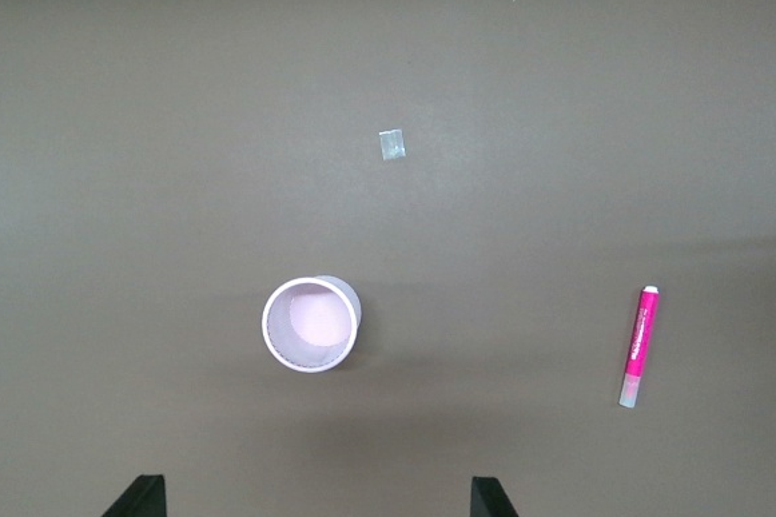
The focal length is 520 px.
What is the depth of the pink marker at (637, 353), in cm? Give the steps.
Real size ≈ 13.3 cm
Endpoints: (626, 407), (652, 286)
Size in the image = √((652 − 626)² + (407 − 286)²) = 124 px
Depth = focal length × real size / size in the image = 520 × 13.3 / 124 = 55.8 cm
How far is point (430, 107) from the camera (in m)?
0.544
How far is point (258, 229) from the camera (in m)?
0.572
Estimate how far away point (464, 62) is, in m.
0.536
